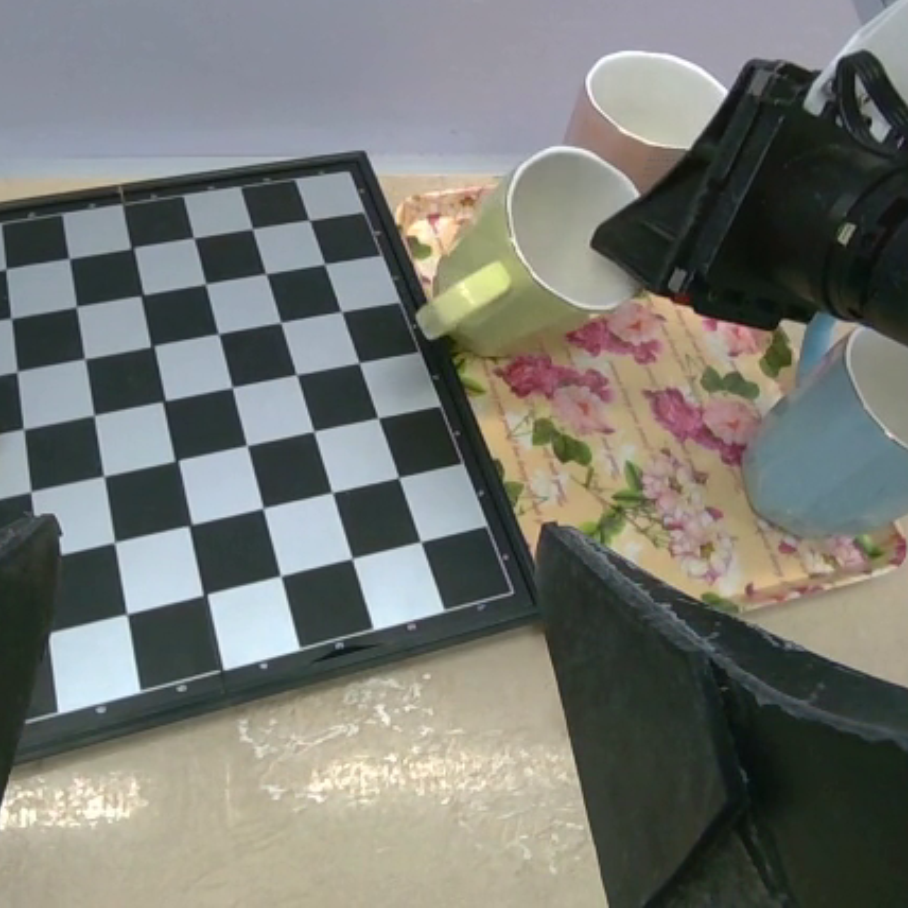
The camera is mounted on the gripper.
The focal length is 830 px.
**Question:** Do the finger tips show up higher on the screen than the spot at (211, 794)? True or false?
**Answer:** True.

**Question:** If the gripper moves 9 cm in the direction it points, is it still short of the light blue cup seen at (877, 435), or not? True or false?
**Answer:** true

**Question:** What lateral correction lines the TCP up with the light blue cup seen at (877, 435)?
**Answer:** Estimate: 23.9 cm to the right.

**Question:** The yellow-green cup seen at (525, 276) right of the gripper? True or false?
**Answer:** true

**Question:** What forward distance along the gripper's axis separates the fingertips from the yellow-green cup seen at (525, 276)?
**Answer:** The yellow-green cup seen at (525, 276) is 22.9 cm ahead.

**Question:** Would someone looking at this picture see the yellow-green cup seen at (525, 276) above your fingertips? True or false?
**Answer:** True.

